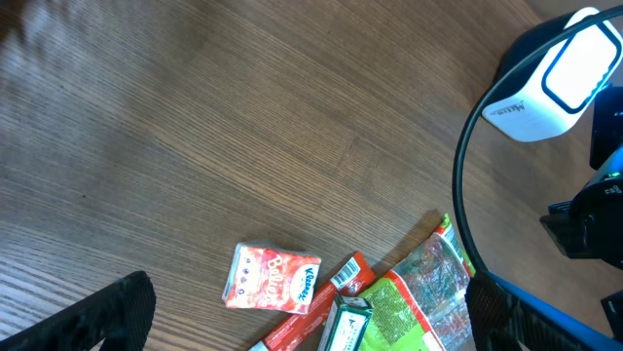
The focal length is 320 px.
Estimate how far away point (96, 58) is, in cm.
24.3
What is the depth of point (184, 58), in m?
0.266
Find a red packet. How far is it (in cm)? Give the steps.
Pixel: (274, 273)
Endpoints: (229, 273), (313, 288)
Apparent size = √((313 − 229)² + (288 − 273)²) = 85 px
True size ≈ 7.2 cm
Depth = focal length × true size / apparent size = 320 × 7.2 / 85 = 27.1 cm
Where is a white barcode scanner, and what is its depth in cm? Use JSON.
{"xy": [543, 98], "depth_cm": 33.2}
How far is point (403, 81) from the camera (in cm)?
34.4
